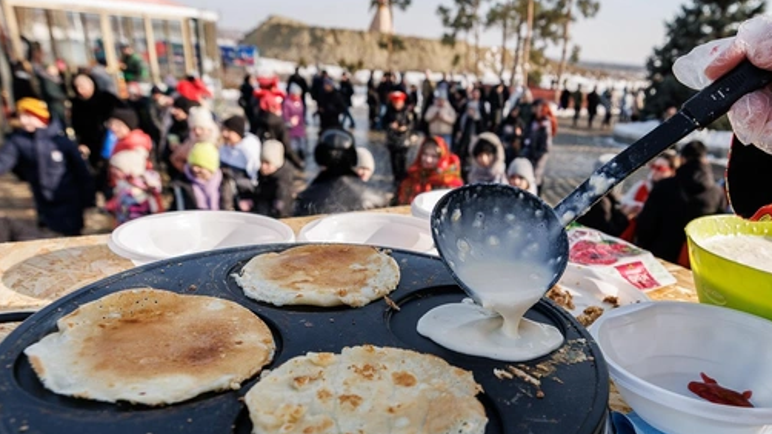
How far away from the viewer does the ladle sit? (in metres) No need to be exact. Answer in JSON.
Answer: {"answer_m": 0.37}
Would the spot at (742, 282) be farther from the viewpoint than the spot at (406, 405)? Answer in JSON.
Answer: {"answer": true}
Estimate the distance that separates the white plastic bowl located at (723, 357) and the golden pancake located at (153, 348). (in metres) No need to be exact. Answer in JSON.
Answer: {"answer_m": 0.35}
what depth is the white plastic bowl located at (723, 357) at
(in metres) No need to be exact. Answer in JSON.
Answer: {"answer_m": 0.41}
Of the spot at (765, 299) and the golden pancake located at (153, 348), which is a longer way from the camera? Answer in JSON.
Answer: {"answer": "spot at (765, 299)"}
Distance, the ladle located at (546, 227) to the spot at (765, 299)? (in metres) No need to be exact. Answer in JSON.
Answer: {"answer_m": 0.16}
